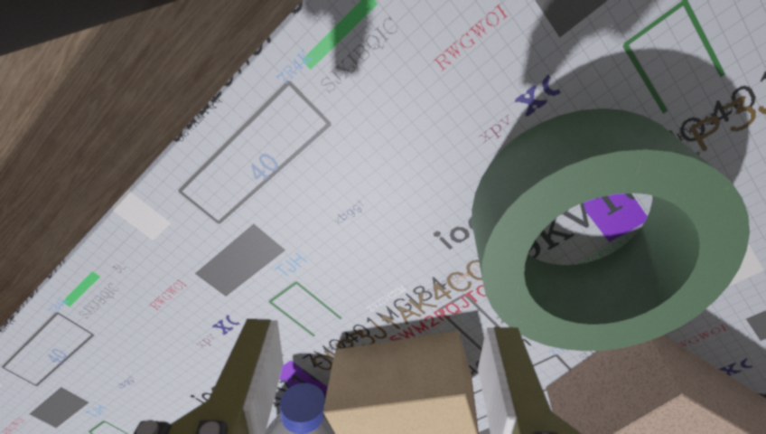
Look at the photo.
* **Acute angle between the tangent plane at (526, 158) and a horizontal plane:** 90 deg
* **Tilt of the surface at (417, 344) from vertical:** 0 deg
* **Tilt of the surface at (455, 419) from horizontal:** 0 deg
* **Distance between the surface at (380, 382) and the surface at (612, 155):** 19.0 centimetres
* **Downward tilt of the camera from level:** 57 deg
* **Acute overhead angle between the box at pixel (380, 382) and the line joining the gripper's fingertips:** 18 deg
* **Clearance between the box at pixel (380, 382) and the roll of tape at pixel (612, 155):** 5.4 centimetres
